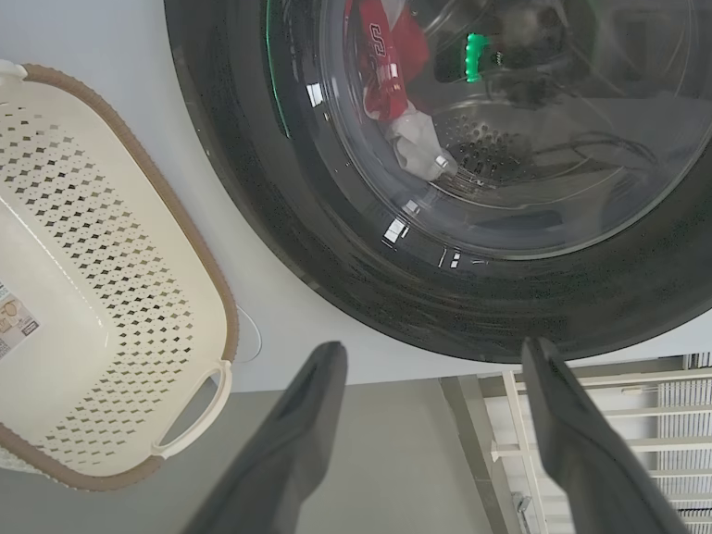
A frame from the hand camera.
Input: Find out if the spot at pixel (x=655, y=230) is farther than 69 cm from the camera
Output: no
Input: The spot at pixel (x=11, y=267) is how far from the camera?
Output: 44.1 cm
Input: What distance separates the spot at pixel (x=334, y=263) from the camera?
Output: 41.9 cm
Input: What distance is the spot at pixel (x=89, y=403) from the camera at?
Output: 47.9 cm
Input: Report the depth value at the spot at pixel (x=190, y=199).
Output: 48.0 cm
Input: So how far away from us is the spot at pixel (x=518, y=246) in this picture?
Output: 40.1 cm
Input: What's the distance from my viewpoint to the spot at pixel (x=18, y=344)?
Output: 43.8 cm
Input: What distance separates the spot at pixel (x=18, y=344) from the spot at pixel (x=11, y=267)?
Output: 6.6 cm
